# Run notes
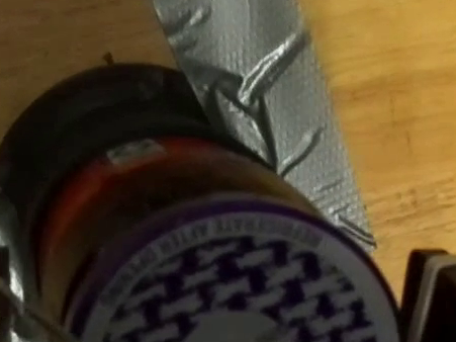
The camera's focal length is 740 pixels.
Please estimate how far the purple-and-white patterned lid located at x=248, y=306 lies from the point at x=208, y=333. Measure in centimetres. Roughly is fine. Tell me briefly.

1 cm or so.

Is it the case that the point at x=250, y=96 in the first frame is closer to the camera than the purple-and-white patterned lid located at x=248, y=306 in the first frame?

No

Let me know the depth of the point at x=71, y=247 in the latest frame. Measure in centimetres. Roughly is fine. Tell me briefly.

Estimated at 16 cm.

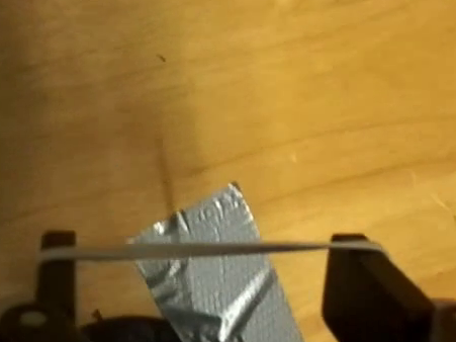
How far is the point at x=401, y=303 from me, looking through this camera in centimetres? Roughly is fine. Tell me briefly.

Roughly 14 cm from the viewpoint.

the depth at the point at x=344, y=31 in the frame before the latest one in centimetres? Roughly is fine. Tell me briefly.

Roughly 28 cm from the viewpoint.

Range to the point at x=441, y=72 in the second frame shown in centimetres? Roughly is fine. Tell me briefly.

Roughly 32 cm from the viewpoint.

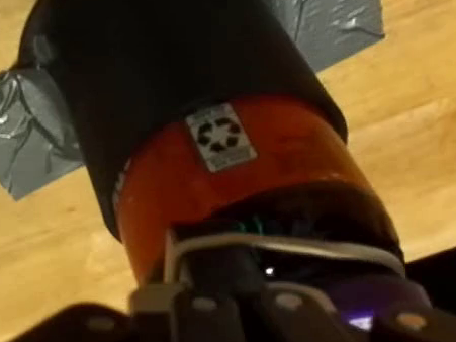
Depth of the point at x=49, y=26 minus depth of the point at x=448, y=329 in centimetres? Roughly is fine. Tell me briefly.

Close to 11 cm.

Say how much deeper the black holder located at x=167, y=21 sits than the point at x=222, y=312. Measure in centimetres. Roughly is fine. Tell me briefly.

Around 9 cm, I think.

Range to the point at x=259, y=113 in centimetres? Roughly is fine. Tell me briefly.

20 cm.

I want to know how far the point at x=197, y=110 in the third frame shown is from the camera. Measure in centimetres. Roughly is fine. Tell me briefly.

Approximately 20 cm.

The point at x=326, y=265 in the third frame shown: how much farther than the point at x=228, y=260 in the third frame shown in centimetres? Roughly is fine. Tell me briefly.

About 3 cm.

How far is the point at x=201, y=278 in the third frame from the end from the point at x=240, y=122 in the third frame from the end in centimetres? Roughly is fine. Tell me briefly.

Somewhere around 13 cm.

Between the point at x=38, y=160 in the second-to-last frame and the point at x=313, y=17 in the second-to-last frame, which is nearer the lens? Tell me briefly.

Closer: the point at x=38, y=160 in the second-to-last frame

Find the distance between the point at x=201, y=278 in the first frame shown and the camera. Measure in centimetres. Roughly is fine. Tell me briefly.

Roughly 14 cm from the viewpoint.

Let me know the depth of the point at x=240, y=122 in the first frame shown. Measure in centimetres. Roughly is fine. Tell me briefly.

Approximately 27 cm.

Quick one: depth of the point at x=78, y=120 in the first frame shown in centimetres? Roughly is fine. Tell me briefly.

Depth: 23 cm.

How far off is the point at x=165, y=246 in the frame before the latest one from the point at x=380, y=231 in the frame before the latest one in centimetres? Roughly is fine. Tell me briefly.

About 9 cm, straight-line.

